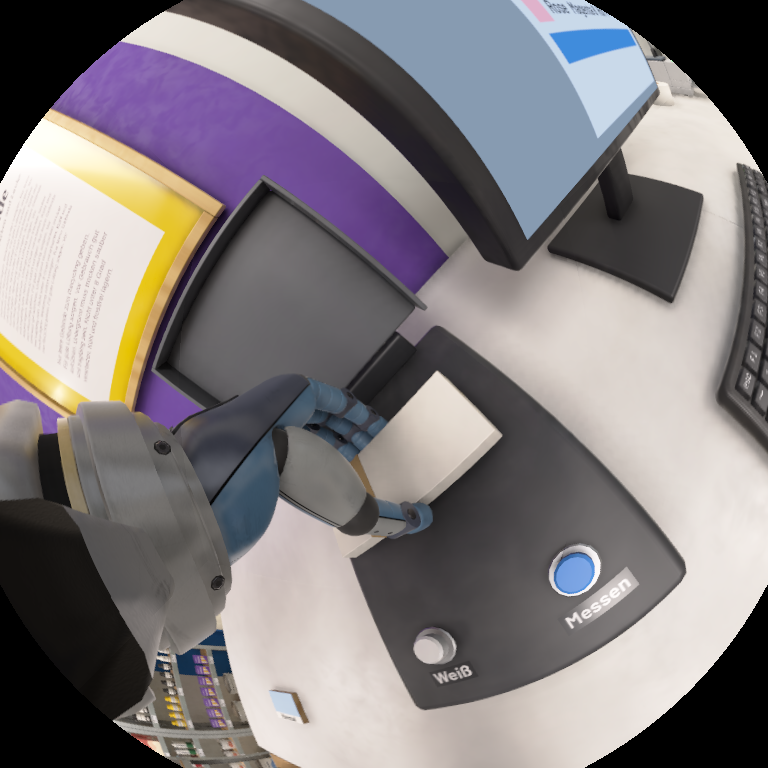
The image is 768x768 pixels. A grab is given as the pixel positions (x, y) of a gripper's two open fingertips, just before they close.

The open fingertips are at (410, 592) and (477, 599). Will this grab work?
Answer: No

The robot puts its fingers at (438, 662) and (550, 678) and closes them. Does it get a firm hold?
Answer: No

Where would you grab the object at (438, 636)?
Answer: [[415, 617], [457, 671]]

